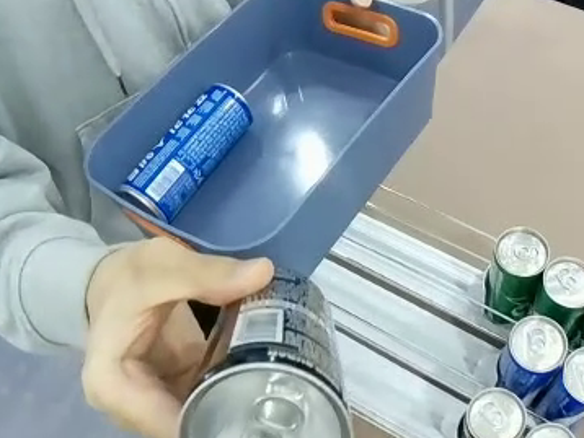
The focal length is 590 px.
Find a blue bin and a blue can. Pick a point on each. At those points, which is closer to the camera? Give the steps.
Blue bin: at (340, 100), depth ≈ 54.3 cm
Blue can: at (198, 140), depth ≈ 48.7 cm
Compare the depths: 48.7 < 54.3
Answer: blue can
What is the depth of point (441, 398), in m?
0.603
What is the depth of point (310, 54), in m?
0.570
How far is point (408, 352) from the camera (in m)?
0.634
